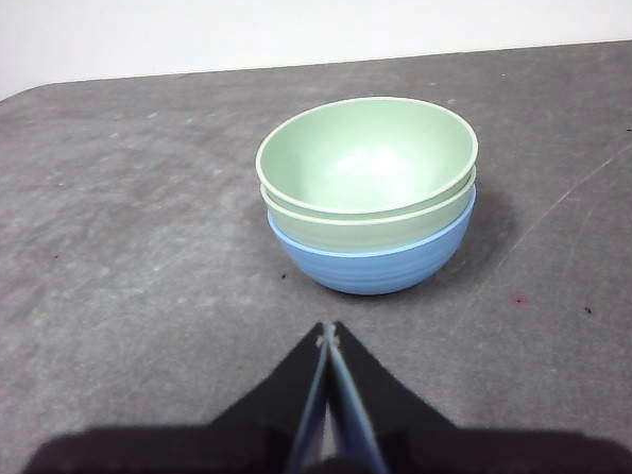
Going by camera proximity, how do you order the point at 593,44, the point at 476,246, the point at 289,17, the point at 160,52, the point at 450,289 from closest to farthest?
the point at 450,289 → the point at 476,246 → the point at 593,44 → the point at 289,17 → the point at 160,52

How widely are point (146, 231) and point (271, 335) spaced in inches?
7.56

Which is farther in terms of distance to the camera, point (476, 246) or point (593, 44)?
point (593, 44)

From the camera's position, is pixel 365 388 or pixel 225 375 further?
pixel 225 375

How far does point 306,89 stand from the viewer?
0.68 metres

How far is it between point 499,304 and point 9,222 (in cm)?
46.9

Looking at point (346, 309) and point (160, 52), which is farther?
point (160, 52)

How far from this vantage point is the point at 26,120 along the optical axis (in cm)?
78.5

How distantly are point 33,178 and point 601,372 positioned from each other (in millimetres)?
603

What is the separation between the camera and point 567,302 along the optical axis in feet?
0.92

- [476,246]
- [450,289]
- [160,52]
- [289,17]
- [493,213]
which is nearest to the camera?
[450,289]

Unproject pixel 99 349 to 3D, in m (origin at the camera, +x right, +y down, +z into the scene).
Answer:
(-0.141, 0.073, 0.316)

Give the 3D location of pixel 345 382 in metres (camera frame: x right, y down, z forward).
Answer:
(0.006, 0.029, 0.097)

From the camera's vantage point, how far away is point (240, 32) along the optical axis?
781 mm

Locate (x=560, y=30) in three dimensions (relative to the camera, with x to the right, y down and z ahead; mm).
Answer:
(331, -281, 646)

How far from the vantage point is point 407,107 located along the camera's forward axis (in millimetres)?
323

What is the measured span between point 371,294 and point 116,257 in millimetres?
222

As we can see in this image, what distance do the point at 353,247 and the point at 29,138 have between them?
0.64 m

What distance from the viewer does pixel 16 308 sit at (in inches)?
14.50

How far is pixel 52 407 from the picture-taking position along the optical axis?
28.3 centimetres

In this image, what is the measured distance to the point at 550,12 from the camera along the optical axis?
63.8 cm

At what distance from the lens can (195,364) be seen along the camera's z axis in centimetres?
29.2

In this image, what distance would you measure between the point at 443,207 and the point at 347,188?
0.379 ft
